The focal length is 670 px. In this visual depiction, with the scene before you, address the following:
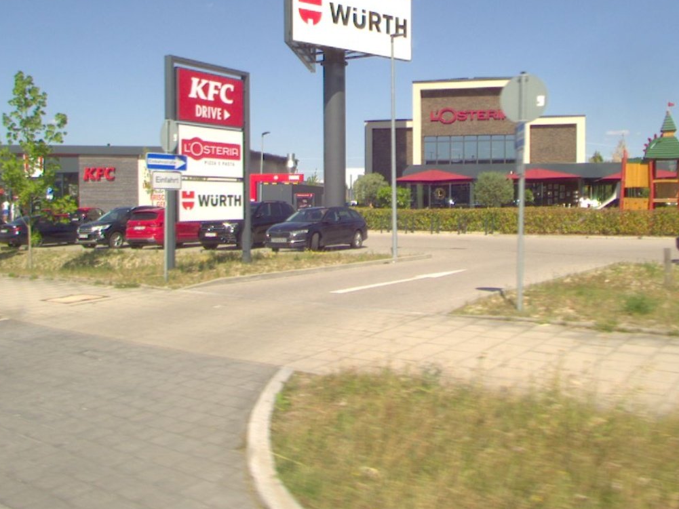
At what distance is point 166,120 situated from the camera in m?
14.1

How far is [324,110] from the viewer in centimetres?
3587

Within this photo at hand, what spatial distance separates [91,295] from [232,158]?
528 cm

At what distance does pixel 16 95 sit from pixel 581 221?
21627 mm

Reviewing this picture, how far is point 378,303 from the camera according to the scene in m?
9.56

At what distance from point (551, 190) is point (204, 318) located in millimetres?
39754

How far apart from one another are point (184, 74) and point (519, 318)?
945 centimetres

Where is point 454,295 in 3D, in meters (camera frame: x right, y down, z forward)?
(1.80, 0.61, 10.37)

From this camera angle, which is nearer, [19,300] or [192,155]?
[19,300]

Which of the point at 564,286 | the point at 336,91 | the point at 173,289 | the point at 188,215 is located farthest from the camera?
the point at 336,91

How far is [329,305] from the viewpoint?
947cm

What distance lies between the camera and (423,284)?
12.1 metres

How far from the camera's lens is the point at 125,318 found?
9.00m

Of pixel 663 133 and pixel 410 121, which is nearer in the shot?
pixel 663 133

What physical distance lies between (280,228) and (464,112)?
27.9 meters

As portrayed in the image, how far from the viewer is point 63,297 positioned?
1100 centimetres

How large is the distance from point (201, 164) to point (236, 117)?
1511mm

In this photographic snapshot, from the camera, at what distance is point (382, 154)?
1862 inches

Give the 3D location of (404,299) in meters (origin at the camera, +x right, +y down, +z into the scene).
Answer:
(0.97, 0.65, 9.94)

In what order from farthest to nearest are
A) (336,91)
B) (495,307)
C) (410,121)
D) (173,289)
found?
(410,121), (336,91), (173,289), (495,307)

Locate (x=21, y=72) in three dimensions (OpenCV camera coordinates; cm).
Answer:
(-990, -545, 2058)

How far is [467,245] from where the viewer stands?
83.5ft

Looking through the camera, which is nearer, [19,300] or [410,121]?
[19,300]
